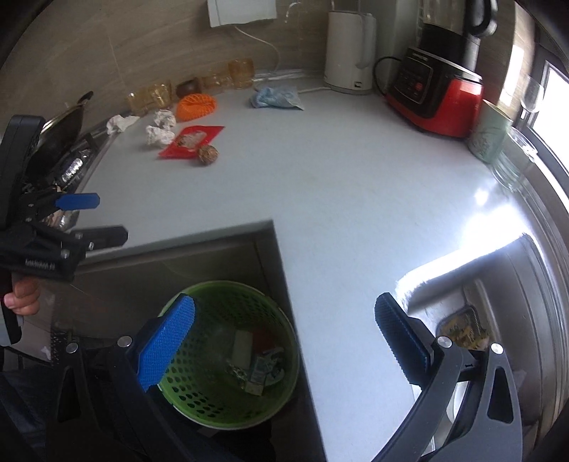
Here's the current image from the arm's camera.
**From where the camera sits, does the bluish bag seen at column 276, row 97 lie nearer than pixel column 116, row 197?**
no

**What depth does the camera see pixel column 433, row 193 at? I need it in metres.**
0.272 metres

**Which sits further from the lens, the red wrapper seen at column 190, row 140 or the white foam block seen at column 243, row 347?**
the white foam block

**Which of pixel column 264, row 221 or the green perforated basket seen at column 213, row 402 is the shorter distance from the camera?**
pixel column 264, row 221

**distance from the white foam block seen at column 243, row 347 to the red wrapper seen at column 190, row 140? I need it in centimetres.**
48.1 centimetres

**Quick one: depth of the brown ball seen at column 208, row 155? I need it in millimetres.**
309 millimetres

